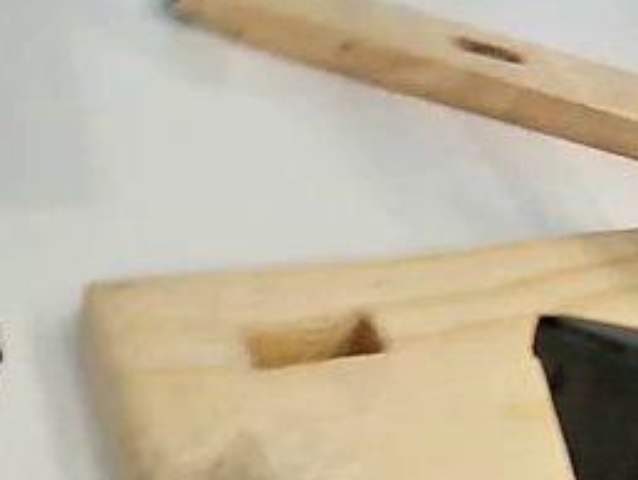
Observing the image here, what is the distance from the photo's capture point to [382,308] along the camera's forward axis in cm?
19.1

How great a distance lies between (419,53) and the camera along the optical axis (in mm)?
315

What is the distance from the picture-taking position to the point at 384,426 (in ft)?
0.537

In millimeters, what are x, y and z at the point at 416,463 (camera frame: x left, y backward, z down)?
(-21, -158, 48)

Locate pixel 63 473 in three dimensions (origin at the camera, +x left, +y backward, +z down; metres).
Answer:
(0.056, -0.156, 0.051)

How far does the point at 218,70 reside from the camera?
301 mm

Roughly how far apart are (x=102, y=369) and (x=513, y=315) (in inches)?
4.24

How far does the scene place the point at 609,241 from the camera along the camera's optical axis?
0.792 ft

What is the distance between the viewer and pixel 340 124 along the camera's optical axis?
29.5cm

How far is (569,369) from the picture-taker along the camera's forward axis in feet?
0.310

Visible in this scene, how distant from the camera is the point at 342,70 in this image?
31.8 cm

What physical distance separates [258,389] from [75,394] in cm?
4.6

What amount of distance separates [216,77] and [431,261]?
13.0 centimetres

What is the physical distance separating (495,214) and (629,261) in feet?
0.174

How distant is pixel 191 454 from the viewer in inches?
5.73

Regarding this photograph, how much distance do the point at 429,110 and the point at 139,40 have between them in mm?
120

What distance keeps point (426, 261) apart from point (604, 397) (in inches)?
4.90

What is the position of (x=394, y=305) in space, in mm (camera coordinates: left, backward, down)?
(-19, -193, 17)
